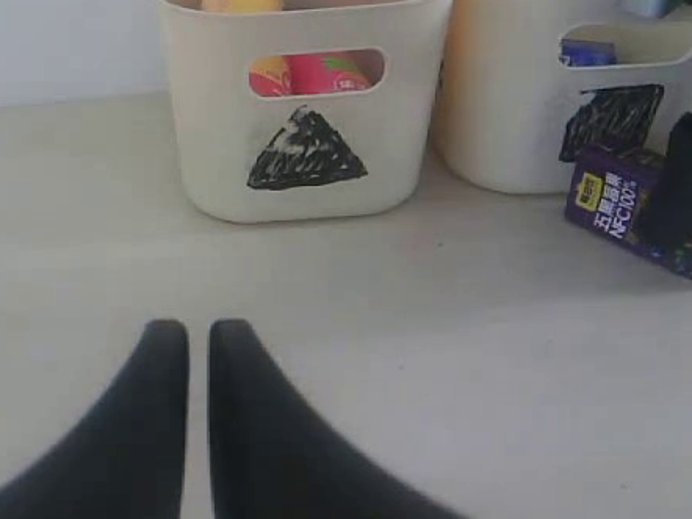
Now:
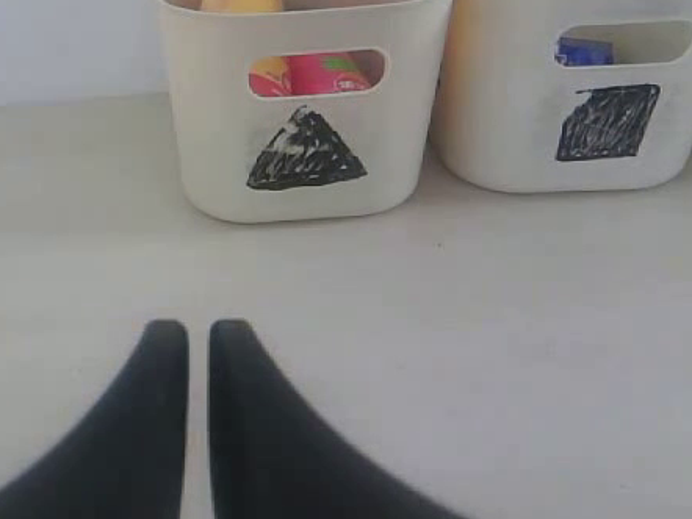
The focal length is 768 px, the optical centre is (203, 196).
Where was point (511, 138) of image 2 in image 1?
[512, 138]
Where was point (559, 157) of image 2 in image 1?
[563, 157]
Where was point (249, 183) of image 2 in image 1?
[250, 183]
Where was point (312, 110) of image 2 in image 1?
[312, 109]
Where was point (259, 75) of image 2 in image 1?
[259, 75]
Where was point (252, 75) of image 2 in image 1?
[253, 75]
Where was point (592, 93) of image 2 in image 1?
[596, 93]
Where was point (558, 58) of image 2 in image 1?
[561, 59]
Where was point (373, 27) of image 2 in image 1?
[374, 26]
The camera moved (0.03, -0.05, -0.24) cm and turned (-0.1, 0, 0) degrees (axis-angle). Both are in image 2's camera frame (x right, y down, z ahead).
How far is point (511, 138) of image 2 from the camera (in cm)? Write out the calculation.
Same point in image 1: (512, 138)
Lens distortion: small
Corrected for the turn = (512, 138) rotated by (0.1, 0, 0) degrees = (512, 137)
Parallax in x = 512 − 511 = 1 px, too small to triangulate
Estimated depth ≈ 49.0 cm
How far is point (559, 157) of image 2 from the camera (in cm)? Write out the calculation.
Same point in image 1: (563, 157)
Lens distortion: small
Corrected for the turn = (563, 157) rotated by (0.1, 0, 0) degrees = (563, 156)
Parallax in x = 563 − 559 = 4 px, too small to triangulate
Estimated depth ≈ 49.0 cm
